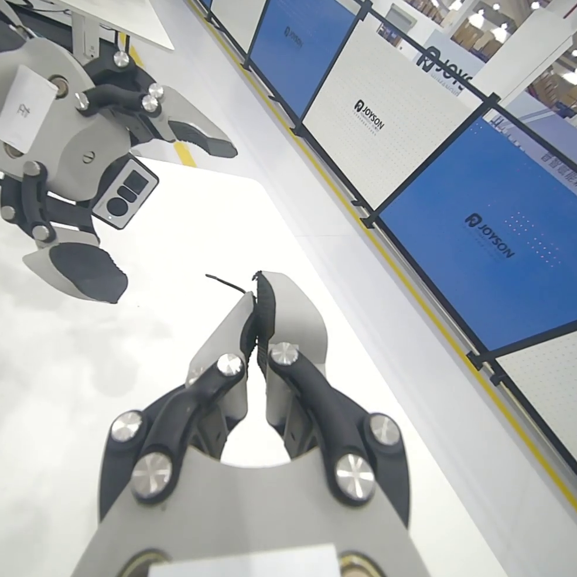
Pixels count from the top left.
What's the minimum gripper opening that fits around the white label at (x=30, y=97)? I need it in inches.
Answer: Roughly 0.8 in.
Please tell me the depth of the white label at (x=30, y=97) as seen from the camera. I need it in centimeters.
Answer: It's about 13.6 cm away.
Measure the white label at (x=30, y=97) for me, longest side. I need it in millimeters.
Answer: 39 mm, roughly.
